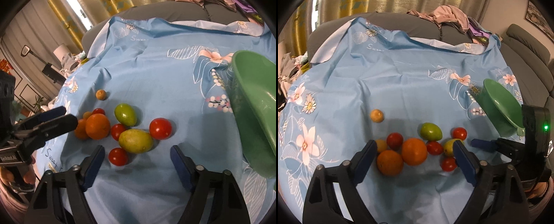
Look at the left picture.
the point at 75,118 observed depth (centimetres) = 10.2
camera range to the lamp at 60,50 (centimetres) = 70.7
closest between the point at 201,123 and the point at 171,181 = point at 171,181
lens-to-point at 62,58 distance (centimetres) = 55.3
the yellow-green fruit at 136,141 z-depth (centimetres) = 12.7
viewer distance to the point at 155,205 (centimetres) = 9.0
